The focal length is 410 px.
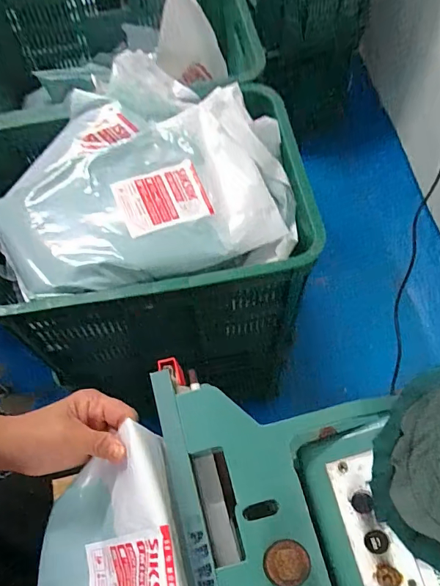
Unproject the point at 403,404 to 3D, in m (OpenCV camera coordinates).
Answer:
(0.143, 0.090, 0.306)

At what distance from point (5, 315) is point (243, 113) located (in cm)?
44.2

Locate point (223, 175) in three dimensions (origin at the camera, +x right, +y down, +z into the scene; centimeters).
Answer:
(0.7, -15.2, 68.5)

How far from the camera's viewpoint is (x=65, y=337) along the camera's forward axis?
0.66 m

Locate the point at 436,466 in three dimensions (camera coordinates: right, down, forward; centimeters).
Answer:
(15.9, 12.8, 27.5)

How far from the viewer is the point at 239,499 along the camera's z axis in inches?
11.65

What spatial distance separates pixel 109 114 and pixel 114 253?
9.72 inches

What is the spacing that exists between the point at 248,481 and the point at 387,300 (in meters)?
1.06

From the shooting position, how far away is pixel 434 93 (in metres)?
1.48

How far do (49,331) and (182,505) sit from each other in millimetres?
426

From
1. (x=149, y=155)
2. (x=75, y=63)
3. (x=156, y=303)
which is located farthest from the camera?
(x=75, y=63)

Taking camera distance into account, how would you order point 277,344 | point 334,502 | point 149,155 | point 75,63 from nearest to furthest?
point 334,502 → point 149,155 → point 277,344 → point 75,63

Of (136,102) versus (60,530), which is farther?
(136,102)

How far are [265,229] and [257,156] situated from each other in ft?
0.36

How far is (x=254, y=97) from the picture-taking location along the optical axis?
0.79m

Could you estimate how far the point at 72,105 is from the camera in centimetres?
78.2

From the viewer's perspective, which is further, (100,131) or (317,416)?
(100,131)

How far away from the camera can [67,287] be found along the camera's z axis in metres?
0.59

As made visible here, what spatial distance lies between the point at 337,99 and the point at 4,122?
97.3 centimetres

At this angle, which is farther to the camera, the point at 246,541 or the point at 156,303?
the point at 156,303

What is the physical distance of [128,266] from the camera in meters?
0.60

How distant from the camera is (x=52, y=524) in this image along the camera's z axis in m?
0.33

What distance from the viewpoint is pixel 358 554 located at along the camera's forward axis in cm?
27.6
